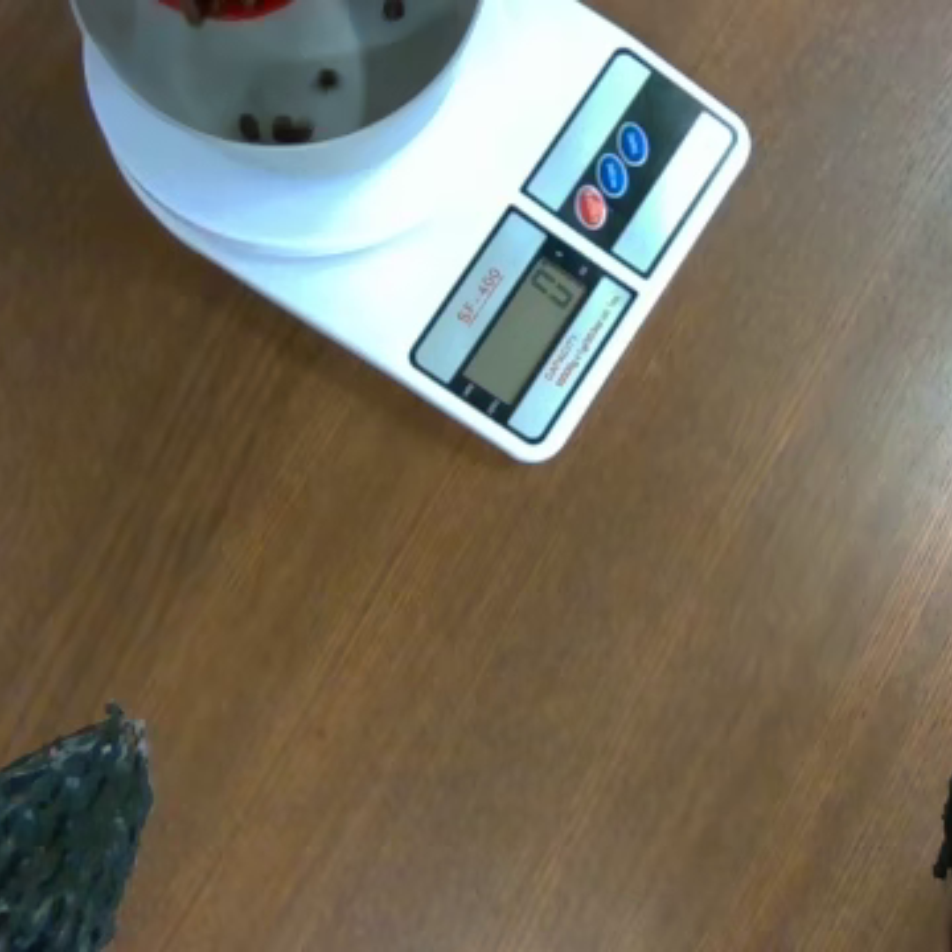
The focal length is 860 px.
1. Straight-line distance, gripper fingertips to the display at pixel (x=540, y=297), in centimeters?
Around 23.4cm
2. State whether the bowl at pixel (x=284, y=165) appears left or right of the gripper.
Left
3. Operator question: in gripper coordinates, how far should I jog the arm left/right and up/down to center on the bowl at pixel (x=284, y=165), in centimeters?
Left 8.1cm, up 4.4cm
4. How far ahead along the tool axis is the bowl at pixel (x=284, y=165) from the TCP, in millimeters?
Around 196mm
